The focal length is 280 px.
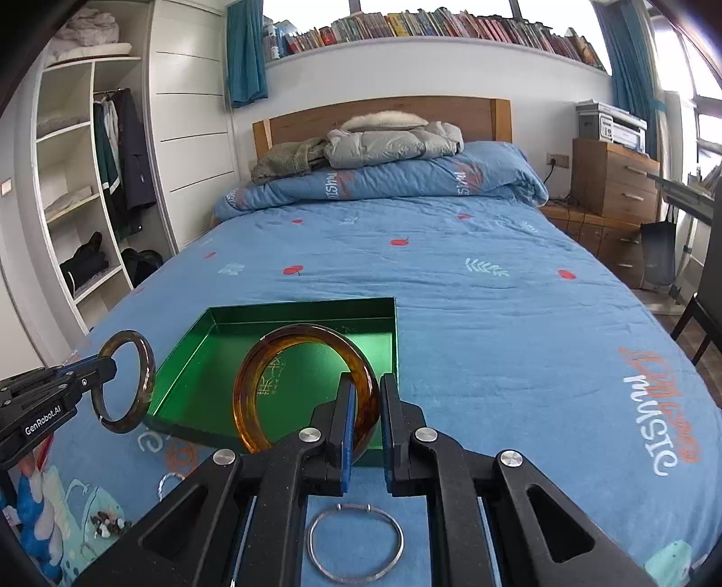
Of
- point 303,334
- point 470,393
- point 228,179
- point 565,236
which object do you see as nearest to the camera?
point 303,334

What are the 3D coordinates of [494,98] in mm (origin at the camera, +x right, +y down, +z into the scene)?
(713, -1180, 1110)

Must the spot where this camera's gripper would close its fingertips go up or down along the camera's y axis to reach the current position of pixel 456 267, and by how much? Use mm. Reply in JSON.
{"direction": "up", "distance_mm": 116}

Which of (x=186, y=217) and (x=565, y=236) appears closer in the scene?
(x=565, y=236)

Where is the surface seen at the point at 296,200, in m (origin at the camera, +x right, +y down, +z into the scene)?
(-0.322, -0.485, 1.164)

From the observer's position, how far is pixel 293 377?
0.303 metres

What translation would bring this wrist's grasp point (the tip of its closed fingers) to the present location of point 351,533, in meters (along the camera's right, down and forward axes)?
(-0.013, 0.131, 0.028)

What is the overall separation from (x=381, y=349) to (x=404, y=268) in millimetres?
230

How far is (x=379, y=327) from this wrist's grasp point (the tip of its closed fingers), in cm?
23.9

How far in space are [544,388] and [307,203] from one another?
118.3 centimetres

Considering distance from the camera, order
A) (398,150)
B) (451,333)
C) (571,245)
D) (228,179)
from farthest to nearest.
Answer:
(228,179) → (398,150) → (571,245) → (451,333)

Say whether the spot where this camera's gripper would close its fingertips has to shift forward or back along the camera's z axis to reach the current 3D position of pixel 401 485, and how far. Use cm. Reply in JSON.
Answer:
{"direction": "back", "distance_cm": 6.8}

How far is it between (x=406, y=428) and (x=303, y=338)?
74 millimetres

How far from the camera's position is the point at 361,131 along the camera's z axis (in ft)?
3.583

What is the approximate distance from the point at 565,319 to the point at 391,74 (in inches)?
63.06

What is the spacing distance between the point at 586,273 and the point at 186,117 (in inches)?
75.81

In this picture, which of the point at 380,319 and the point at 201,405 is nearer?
the point at 201,405

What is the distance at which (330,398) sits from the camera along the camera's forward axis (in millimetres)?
274

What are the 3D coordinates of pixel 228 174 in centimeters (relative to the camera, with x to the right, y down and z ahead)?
(-93.8, -90.5, 155.1)

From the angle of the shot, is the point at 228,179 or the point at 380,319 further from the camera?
the point at 228,179

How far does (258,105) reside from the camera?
136.7cm

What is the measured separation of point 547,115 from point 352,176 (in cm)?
129.8

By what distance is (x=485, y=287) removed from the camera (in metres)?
0.440

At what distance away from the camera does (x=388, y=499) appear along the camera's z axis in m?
0.181

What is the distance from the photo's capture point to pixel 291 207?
114.9 cm

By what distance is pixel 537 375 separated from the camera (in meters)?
0.265

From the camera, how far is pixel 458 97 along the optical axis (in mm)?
1153
